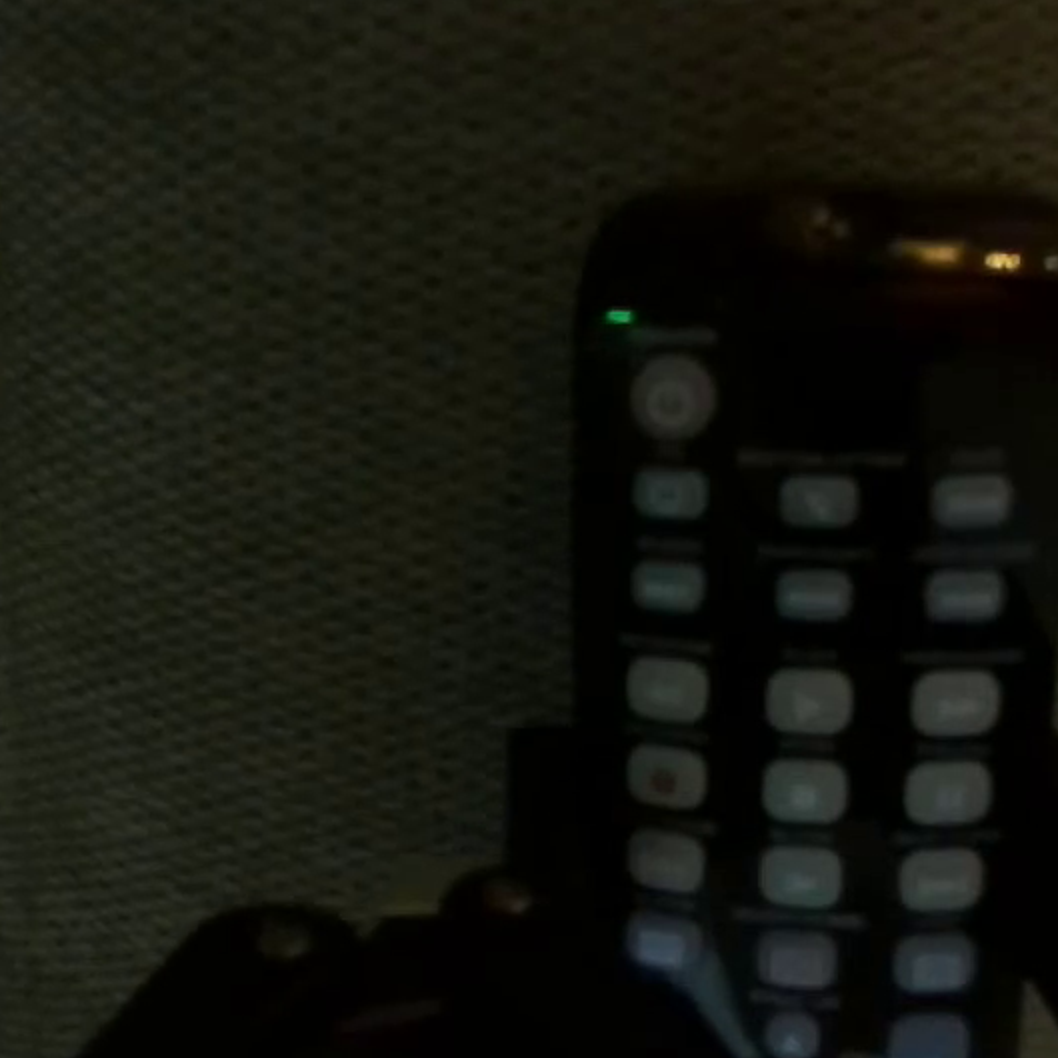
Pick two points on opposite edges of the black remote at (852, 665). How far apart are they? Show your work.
True span ≈ 4.9 cm
Edge pixels: (574, 649), (1055, 678)
Span in pixels = sqrt((1055 - 574)^2 + (678 - 649)^2) = 482 px
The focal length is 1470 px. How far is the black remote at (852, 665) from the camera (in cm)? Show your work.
Depth = focal length * true span / span in pixels = 1470 * 4.9 / 482 = 14.9 cm
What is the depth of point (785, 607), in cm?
14.5
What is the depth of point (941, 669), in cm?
14.7
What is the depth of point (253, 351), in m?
0.18
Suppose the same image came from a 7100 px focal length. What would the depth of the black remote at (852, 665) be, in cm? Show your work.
Depth = focal length * true span / span in pixels = 7100 * 4.9 / 482 = 72.2 cm
